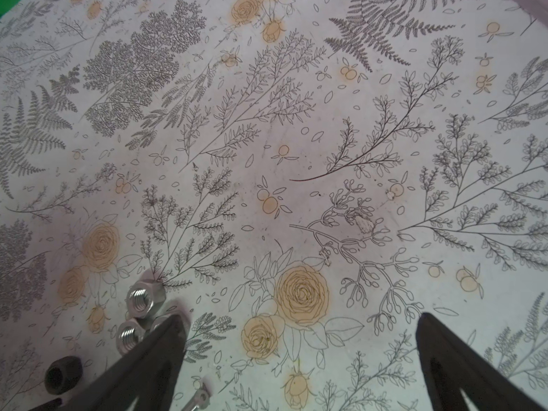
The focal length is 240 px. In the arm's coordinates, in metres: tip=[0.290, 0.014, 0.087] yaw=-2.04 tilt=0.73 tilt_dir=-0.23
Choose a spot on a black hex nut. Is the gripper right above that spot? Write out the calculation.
Black hex nut: at (62, 374)
Going straight down, the gripper lands at: (324, 299)
Error right in the picture ~ -0.202 m
Error up in the picture ~ -0.057 m
Picture right, in the arm's axes = (cos(yaw), sin(yaw)) = (cos(-2.04), sin(-2.04)) = (-0.452, -0.892)
Picture up, in the arm's axes = (-sin(yaw), cos(yaw)) = (0.892, -0.452)
Move = error right * picture right + error up * picture up = -0.202 * (-0.452, -0.892) + (-0.057) * (0.892, -0.452) = (0.040, 0.206) m
New position = tip + move = (0.290, 0.014) + (0.040, 0.206) = (0.330, 0.220) m
Distance to move = sqrt(0.040**2 + 0.206**2) = 0.210 m
Lined up (within 0.02 m)? 0.210 >= 0.02, so no
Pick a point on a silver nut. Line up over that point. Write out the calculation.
Silver nut: at (145, 299)
Going straight down, the gripper lands at: (324, 299)
Error right in the picture ~ -0.139 m
Error up in the picture ~ -0.005 m
Picture right, in the arm's axes = (cos(yaw), sin(yaw)) = (cos(-2.04), sin(-2.04)) = (-0.452, -0.892)
Picture up, in the arm's axes = (-sin(yaw), cos(yaw)) = (0.892, -0.452)
Move = error right * picture right + error up * picture up = -0.139 * (-0.452, -0.892) + (-0.005) * (0.892, -0.452) = (0.058, 0.126) m
New position = tip + move = (0.290, 0.014) + (0.058, 0.126) = (0.348, 0.140) m
Distance to move = sqrt(0.058**2 + 0.126**2) = 0.139 m
Lined up to begin with (within 0.02 m)? 0.139 >= 0.02, so no
